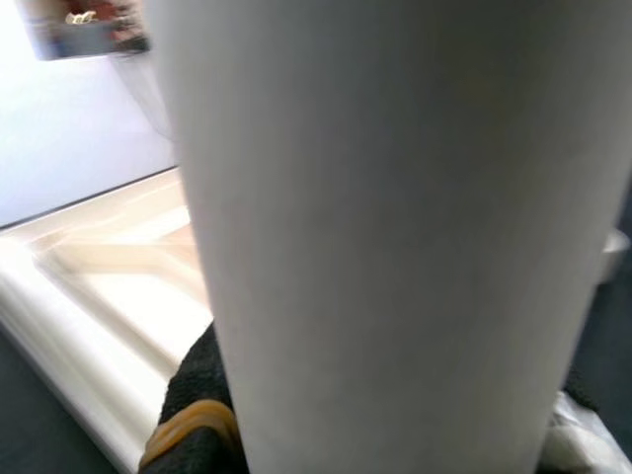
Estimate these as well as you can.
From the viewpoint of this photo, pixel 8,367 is 24.6 centimetres away.
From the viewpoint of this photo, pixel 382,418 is 5.8 centimetres away.
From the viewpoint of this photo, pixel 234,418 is 6.4 centimetres away.
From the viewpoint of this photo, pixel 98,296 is 30.1 centimetres away.
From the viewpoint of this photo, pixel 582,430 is 6.3 centimetres away.
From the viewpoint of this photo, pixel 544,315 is 5.3 centimetres away.
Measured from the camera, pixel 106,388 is 22.2 centimetres away.
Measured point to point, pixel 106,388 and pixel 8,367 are 7.7 centimetres apart.
